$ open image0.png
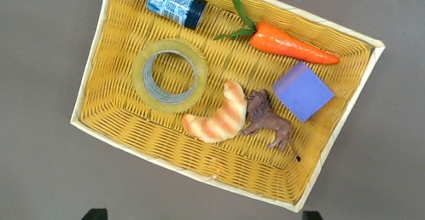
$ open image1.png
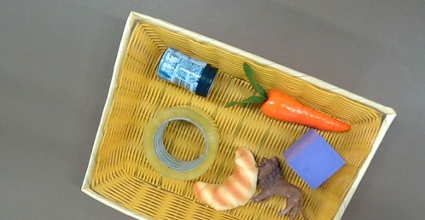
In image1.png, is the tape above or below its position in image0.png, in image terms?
Below

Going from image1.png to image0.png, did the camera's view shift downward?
Yes

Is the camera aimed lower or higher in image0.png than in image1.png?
Lower

